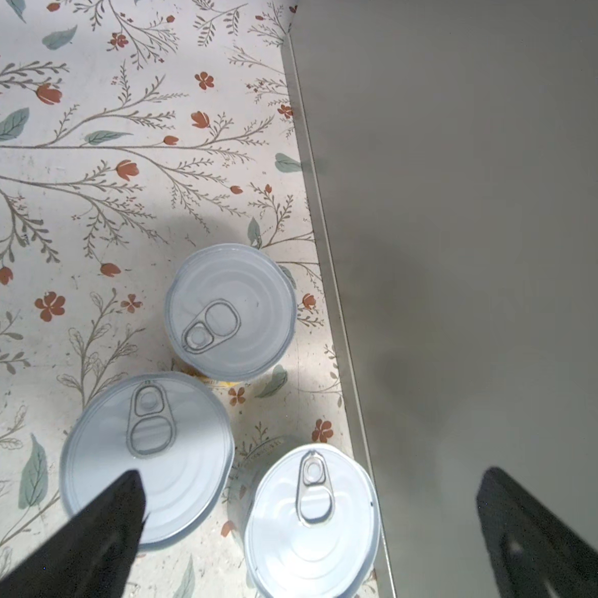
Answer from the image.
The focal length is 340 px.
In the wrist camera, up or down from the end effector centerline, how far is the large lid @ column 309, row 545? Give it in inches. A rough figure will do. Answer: down by 4 in
